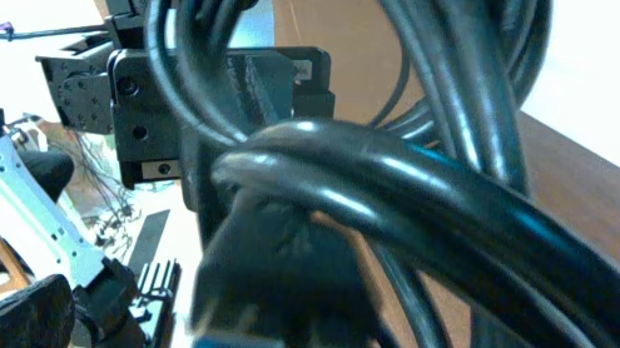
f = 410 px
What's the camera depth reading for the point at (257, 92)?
5.9 inches
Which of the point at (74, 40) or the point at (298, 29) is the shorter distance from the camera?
the point at (74, 40)
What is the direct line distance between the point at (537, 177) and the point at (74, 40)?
27.9 inches
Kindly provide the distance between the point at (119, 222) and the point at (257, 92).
104.6 inches
